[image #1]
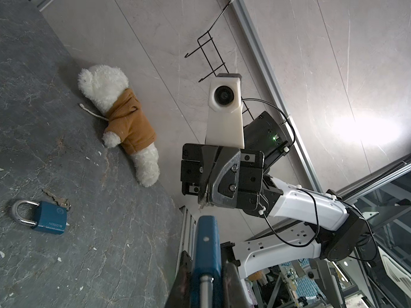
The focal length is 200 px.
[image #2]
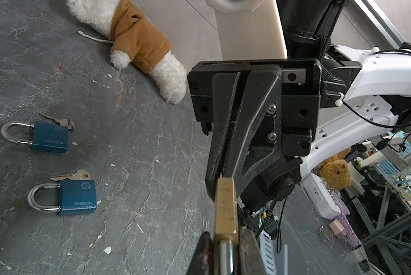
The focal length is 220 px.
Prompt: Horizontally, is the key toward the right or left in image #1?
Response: left

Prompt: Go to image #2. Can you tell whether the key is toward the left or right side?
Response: left

